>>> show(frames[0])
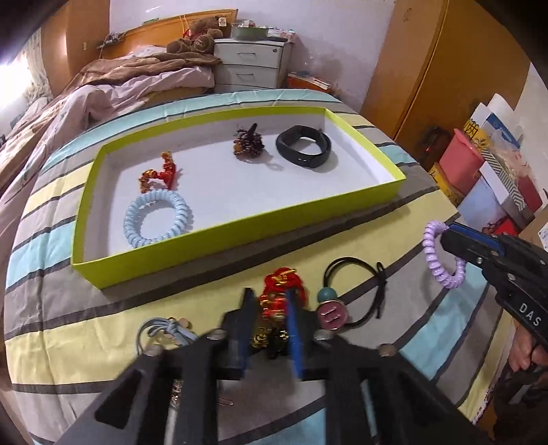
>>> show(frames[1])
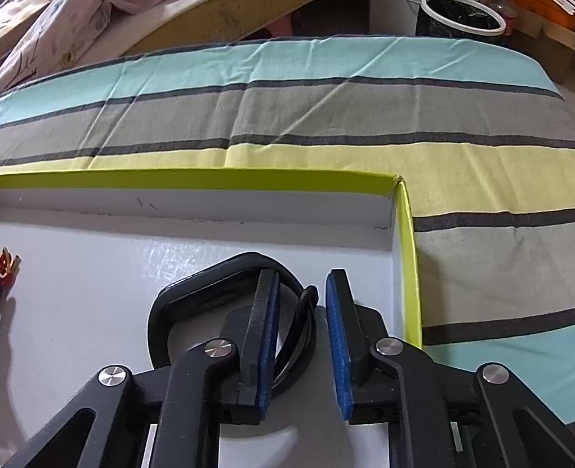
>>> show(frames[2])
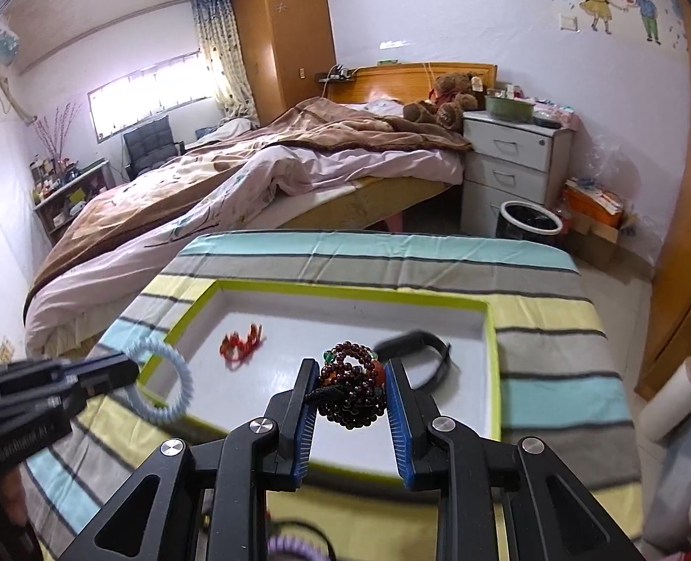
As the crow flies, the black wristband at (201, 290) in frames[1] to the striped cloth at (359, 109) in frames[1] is 0.132 metres.
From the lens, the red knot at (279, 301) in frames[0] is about 0.115 metres away.
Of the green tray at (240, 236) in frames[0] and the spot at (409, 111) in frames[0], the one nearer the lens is the green tray at (240, 236) in frames[0].
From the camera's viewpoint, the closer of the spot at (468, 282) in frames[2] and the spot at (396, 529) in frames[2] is the spot at (396, 529) in frames[2].
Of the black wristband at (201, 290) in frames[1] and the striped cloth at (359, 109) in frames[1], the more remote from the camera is the striped cloth.
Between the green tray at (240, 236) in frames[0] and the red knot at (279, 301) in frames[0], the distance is 0.047 metres.
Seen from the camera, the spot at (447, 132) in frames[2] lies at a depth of 1.107 metres.
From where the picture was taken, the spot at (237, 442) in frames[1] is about 0.111 metres away.
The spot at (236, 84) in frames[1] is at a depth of 0.212 metres.
